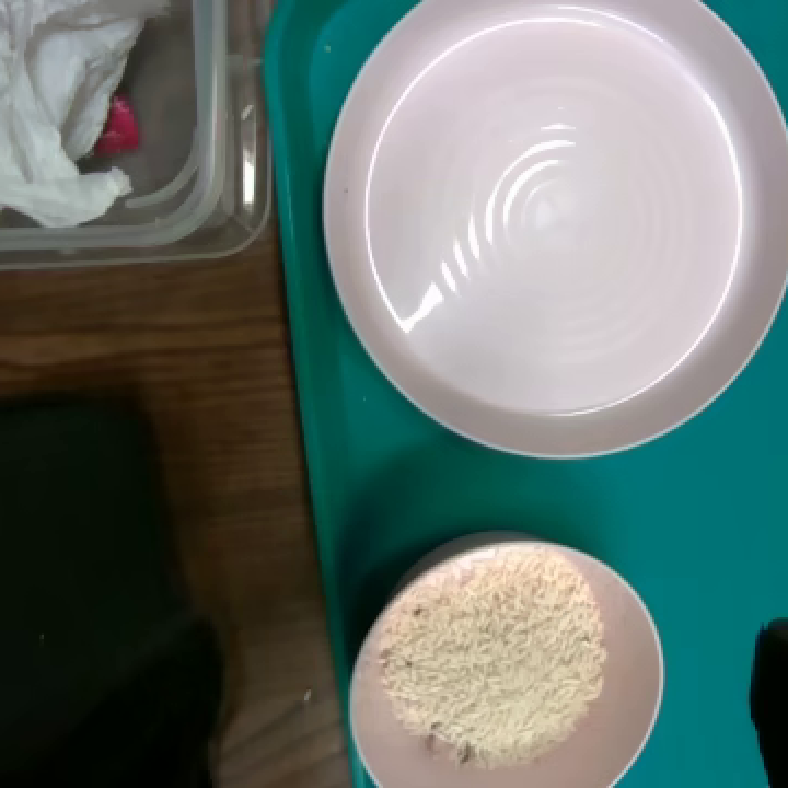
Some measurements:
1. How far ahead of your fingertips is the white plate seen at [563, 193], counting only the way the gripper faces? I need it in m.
0.219 metres
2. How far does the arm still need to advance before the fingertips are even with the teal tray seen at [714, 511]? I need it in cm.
19.7 centimetres
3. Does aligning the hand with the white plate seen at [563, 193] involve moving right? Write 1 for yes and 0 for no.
1
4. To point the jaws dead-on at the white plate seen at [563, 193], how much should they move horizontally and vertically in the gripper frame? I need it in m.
right by 0.029 metres, up by 0.020 metres
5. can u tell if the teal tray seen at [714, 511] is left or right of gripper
right
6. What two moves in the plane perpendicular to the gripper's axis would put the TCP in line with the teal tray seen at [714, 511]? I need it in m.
right by 0.102 metres, down by 0.117 metres
